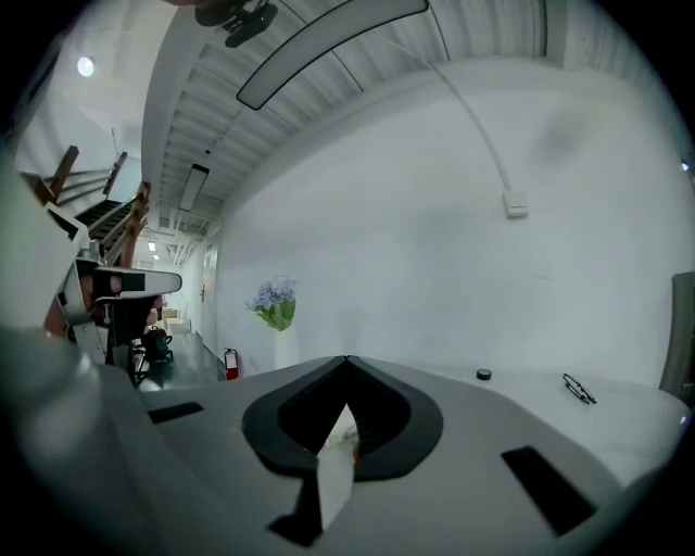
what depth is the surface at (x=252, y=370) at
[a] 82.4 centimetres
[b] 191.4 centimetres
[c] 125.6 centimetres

c

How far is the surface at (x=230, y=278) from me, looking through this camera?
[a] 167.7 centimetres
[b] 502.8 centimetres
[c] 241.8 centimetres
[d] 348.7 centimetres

a

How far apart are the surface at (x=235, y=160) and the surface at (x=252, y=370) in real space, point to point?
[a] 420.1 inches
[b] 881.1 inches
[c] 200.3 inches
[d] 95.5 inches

d

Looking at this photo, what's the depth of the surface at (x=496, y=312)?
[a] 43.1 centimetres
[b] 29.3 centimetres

a

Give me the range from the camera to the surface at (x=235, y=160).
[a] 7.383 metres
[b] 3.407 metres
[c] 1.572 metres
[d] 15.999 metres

c

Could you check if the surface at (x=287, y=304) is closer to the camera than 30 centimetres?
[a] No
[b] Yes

a

